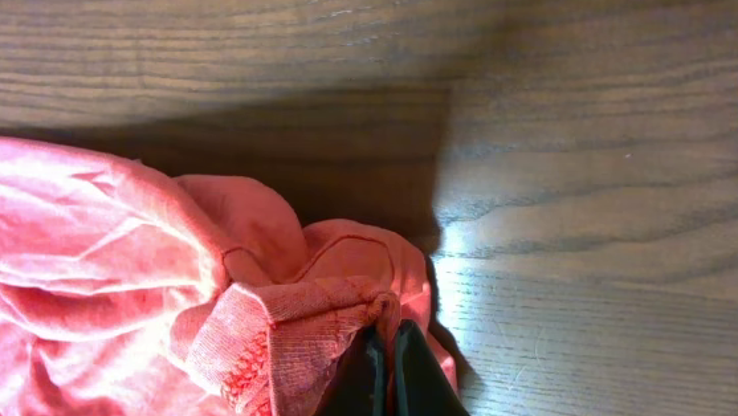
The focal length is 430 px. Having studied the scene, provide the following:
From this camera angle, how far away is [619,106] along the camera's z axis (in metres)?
0.168

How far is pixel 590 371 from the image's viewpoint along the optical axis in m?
0.210

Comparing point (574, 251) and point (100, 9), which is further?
point (100, 9)

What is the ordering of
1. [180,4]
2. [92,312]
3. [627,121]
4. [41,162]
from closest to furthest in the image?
[627,121] < [180,4] < [41,162] < [92,312]

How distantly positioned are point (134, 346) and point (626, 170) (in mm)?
290

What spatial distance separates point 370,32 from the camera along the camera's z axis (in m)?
0.189

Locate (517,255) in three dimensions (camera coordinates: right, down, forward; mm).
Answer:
(71, 22, 202)

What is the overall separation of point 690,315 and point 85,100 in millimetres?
334

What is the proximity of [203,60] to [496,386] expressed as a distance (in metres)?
0.230

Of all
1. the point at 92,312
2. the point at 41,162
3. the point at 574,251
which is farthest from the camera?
the point at 92,312

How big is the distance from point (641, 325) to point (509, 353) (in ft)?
0.208

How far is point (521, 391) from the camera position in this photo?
22.6cm

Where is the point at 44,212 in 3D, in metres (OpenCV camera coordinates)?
(-0.194, 0.003, 0.263)

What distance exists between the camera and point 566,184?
184 mm

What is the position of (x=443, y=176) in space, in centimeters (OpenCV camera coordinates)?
(3.5, -1.5, 20.1)

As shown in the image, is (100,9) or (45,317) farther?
(45,317)

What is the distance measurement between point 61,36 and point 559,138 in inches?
10.59

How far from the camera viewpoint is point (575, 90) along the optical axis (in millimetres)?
171

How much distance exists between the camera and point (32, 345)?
302 millimetres

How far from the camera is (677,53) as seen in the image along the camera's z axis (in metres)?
0.156

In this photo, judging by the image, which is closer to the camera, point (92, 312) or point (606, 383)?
point (606, 383)

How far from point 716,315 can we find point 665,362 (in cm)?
3.2

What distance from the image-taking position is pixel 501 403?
0.763ft
